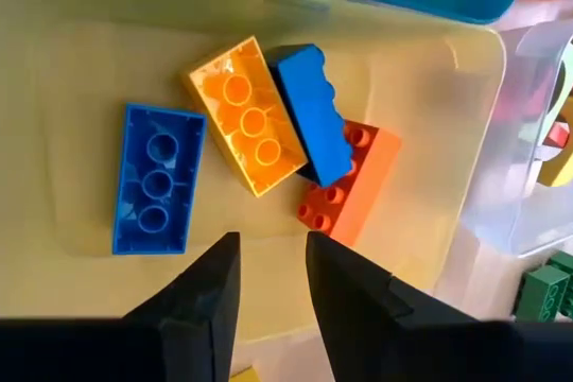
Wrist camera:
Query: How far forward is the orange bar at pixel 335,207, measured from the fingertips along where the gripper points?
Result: Roughly 2.7 inches.
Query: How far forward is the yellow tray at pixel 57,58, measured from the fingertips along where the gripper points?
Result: Roughly 2.0 inches.
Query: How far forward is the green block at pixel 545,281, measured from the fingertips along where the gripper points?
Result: Roughly 7.3 inches.
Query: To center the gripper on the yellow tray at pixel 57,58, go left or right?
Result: Looks like left.
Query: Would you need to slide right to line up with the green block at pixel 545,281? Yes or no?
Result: Yes.
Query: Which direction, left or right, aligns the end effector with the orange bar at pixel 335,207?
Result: Hmm, right.
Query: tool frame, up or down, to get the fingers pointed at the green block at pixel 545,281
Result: Move down.
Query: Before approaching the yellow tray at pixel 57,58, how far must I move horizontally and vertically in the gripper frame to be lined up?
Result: Move 3.4 inches to the left and 2.3 inches up.
